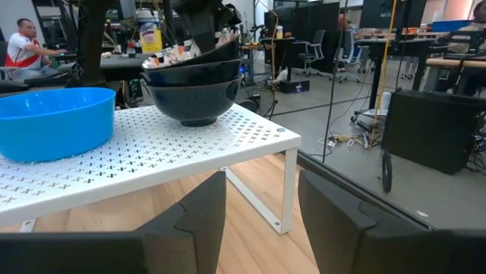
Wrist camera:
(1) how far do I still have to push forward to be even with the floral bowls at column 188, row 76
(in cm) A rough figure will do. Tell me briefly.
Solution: The floral bowls at column 188, row 76 are 16 centimetres ahead.
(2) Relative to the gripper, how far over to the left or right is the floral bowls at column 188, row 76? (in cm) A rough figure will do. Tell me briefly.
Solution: 6 centimetres left, approximately.
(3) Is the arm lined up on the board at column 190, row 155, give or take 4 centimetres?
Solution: no
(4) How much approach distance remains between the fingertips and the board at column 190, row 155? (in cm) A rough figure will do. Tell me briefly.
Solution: 11 centimetres in the pointing direction.
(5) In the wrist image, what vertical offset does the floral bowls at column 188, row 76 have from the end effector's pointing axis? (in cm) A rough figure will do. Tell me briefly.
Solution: It's 3 centimetres up.
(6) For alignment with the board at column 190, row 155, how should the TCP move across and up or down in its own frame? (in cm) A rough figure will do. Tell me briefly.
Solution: You'd move 6 centimetres left and 4 centimetres down.
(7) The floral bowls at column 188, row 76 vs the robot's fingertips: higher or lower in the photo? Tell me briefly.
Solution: The floral bowls at column 188, row 76 is higher in the photo.
